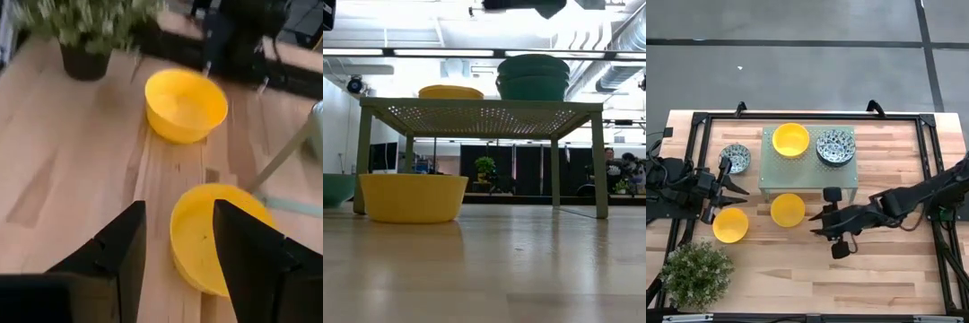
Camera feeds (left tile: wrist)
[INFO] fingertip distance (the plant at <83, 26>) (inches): 11.4
